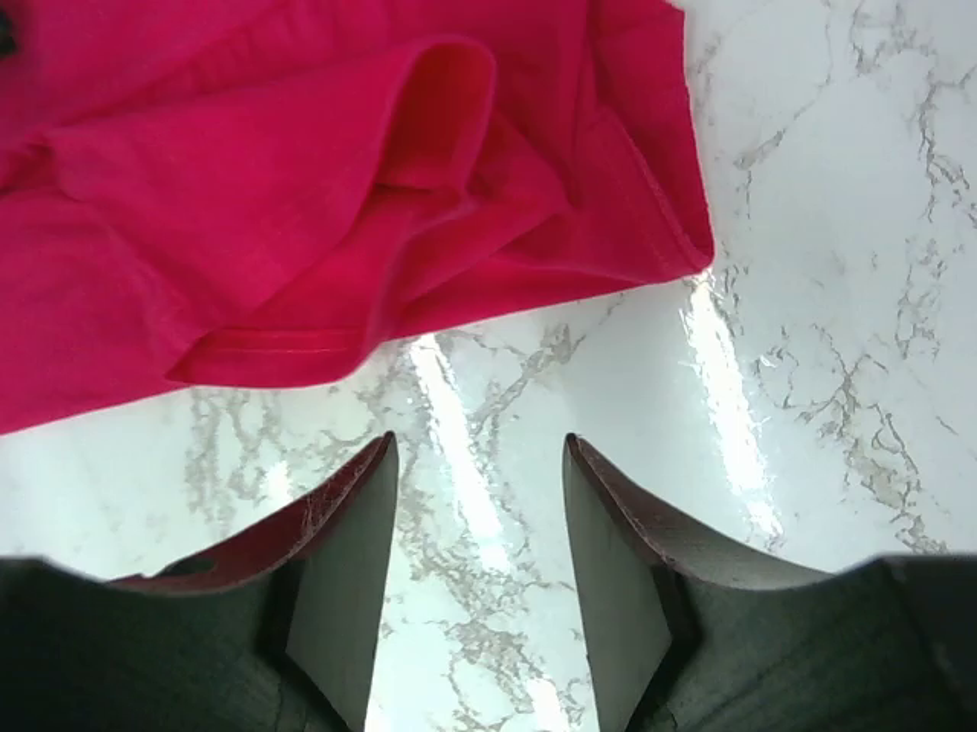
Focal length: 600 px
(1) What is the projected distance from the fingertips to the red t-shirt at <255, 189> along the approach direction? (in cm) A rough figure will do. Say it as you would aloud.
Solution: eleven centimetres
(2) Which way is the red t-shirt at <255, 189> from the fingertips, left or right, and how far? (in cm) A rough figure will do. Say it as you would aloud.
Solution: left: eight centimetres
